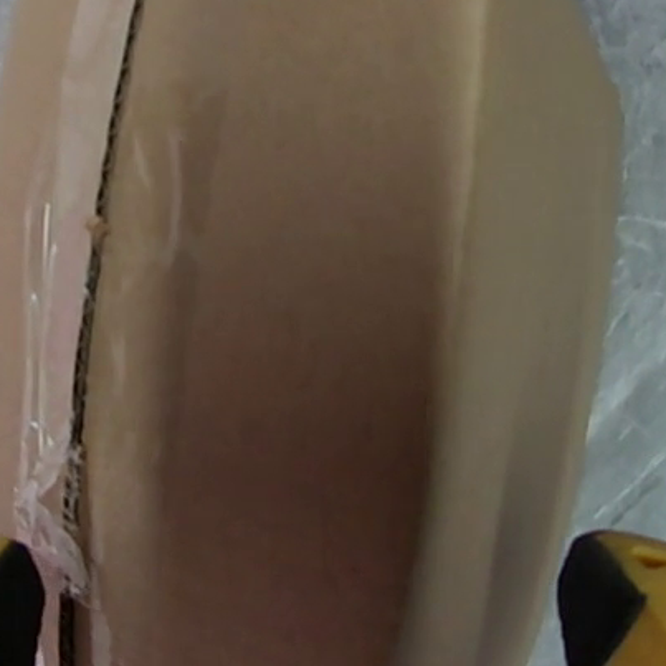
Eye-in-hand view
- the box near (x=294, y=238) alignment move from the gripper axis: 0.4 cm to the left and 4.2 cm up.
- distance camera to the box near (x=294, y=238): 9.2 cm.
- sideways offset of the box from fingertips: 0.4 cm to the left.
